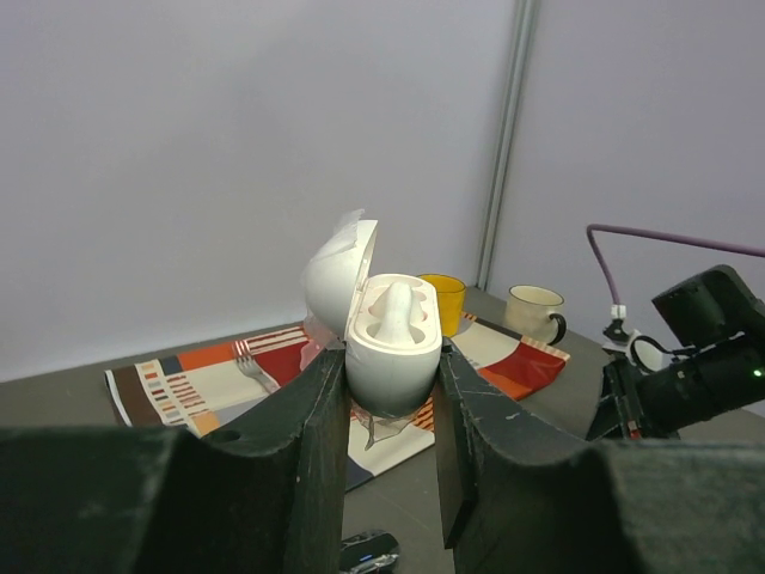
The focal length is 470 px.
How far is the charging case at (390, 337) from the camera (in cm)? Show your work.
Actual size: about 5.2 cm
Edge pixels: (338, 232), (423, 403)
Size in pixels = sqrt((423 - 338)^2 + (403 - 232)^2) = 191 px
Distance from the camera = focal length * actual size / size in pixels = 470 * 5.2 / 191 = 12.8 cm
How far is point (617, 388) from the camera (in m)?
0.47
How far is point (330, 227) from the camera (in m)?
0.81
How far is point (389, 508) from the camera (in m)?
0.43
